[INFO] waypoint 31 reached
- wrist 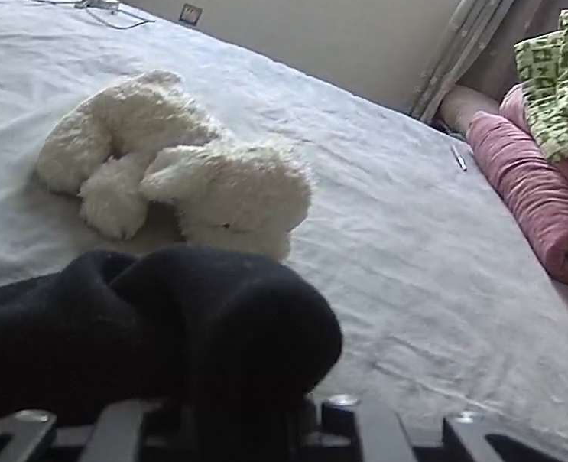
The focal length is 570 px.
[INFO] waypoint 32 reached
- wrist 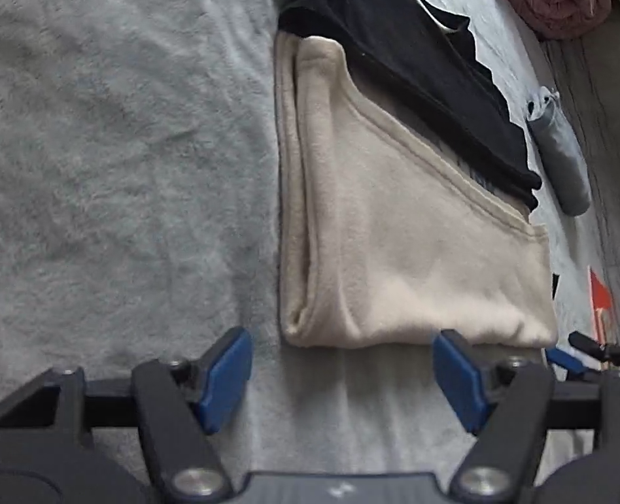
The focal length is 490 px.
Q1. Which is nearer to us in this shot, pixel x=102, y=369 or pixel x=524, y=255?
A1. pixel x=102, y=369

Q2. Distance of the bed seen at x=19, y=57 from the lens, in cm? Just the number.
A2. 11.5

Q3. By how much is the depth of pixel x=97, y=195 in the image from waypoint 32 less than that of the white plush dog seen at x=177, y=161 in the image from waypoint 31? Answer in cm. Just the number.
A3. 38.1

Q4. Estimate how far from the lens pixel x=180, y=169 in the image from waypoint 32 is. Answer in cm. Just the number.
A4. 15.7

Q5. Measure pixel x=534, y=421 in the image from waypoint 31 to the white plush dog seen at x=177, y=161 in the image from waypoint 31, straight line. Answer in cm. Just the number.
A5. 44.1

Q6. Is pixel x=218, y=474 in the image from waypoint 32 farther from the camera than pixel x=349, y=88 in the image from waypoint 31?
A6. No

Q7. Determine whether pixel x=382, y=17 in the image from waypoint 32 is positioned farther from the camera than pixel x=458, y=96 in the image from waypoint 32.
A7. No

